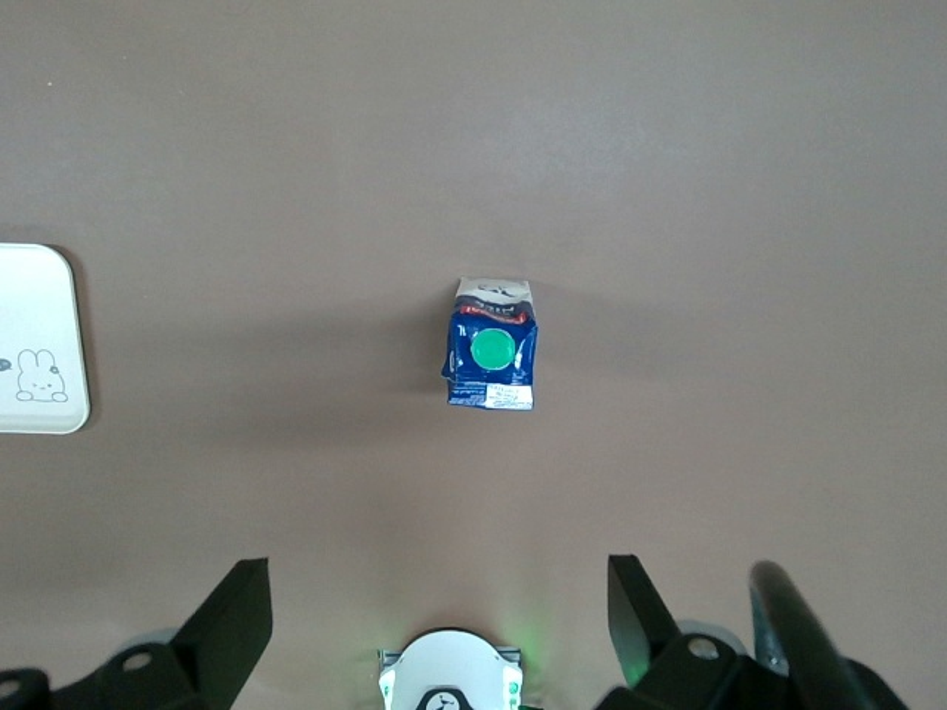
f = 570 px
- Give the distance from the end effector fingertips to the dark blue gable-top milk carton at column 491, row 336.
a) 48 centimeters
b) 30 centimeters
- b
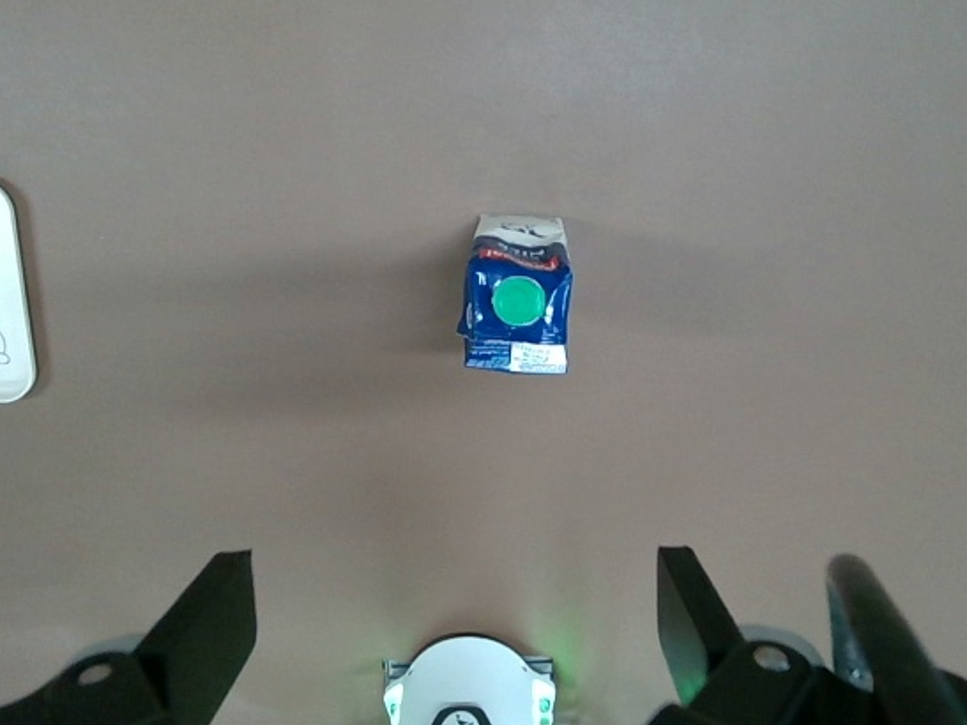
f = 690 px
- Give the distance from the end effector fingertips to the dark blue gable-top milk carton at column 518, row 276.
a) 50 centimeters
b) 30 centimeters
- b
